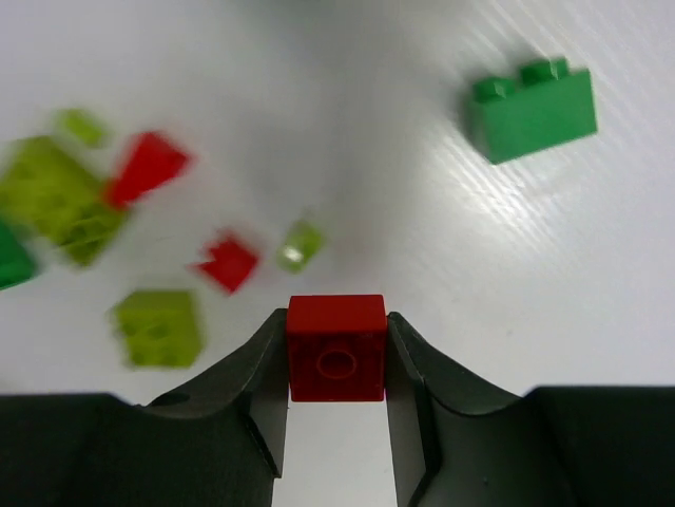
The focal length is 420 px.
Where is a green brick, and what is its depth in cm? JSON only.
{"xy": [532, 108], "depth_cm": 12.4}
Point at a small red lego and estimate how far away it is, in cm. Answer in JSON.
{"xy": [338, 345], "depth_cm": 12.5}
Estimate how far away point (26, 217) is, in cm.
16.6
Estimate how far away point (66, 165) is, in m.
0.164
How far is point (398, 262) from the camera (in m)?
0.182
